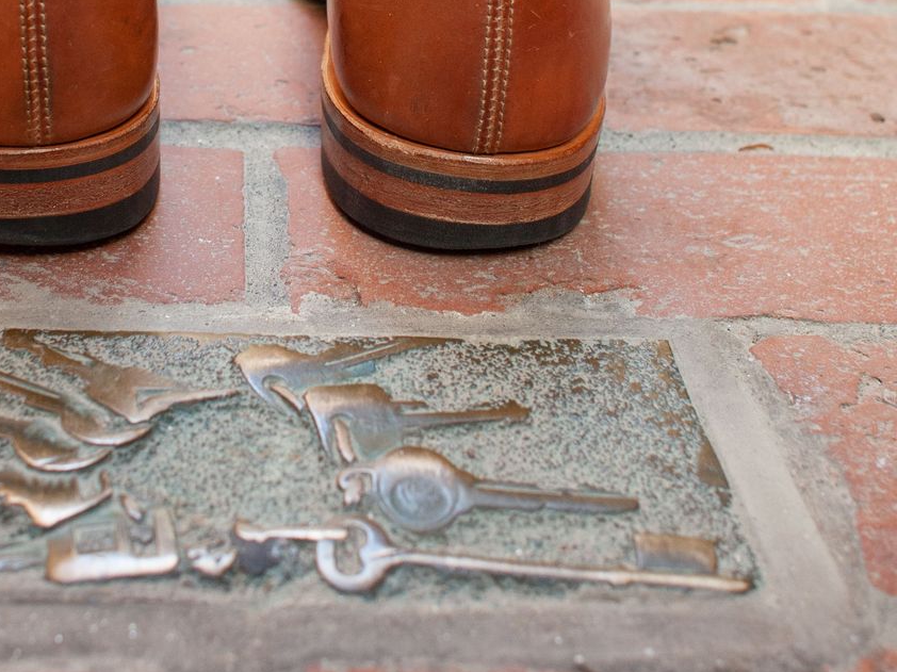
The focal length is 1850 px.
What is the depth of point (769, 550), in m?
0.40
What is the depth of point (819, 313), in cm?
45.8
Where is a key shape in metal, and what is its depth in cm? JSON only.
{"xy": [538, 570], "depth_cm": 38.9}
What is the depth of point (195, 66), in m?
0.55
